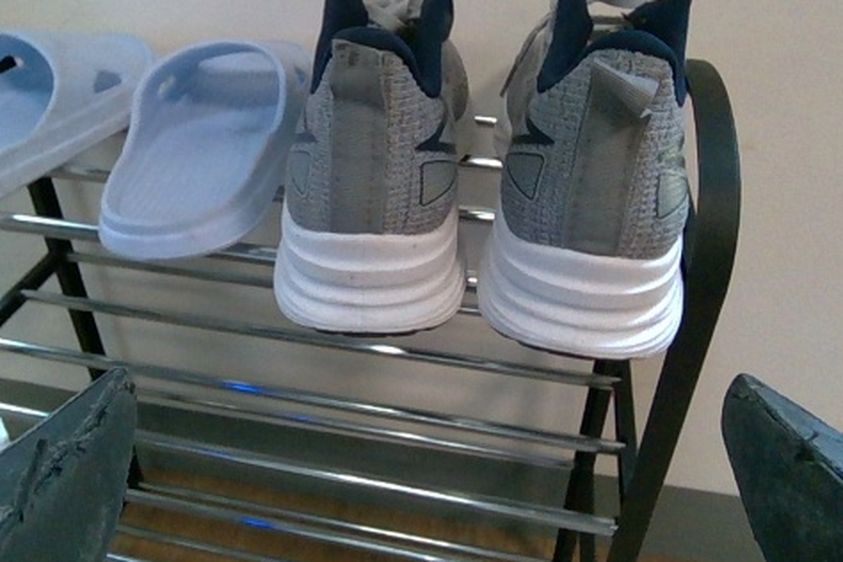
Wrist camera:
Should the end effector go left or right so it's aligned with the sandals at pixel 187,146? left
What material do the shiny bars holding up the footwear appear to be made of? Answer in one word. Metal
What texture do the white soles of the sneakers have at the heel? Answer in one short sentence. They have wavy horizontal ridges.
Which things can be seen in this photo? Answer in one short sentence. A pair of gray sneakers, a pair of pale blue slides, a metal rack and two dark gripper fingers are in view.
